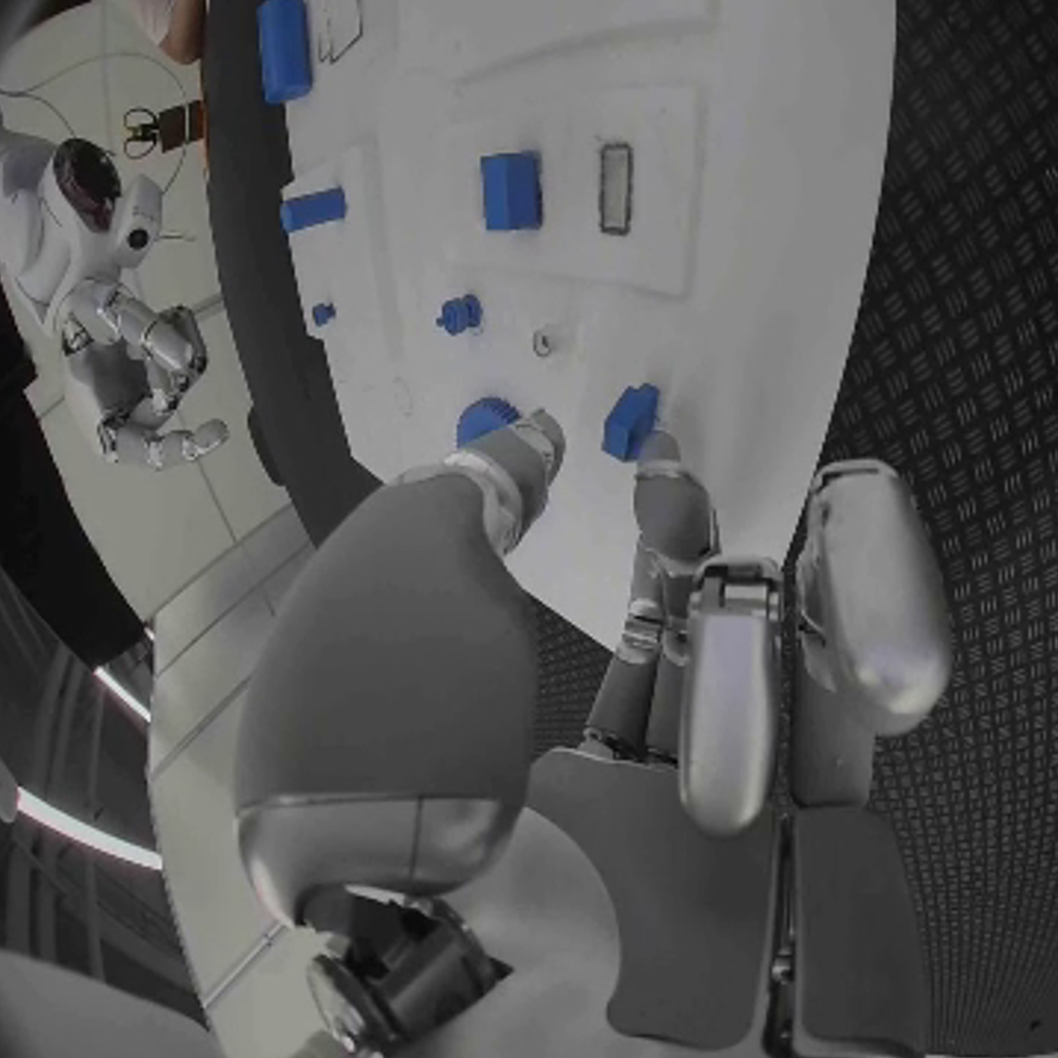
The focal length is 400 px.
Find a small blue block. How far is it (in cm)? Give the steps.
Position in the image: (517, 178)
Edges: (511, 154), (511, 228)
Size in the image = 228 - 154 = 74 px
Real size ≈ 2.1 cm
Depth = focal length * real size / size in the image = 400 * 2.1 / 74 = 11.4 cm
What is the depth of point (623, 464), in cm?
16.8
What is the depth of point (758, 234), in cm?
9.8
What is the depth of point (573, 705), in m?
0.302
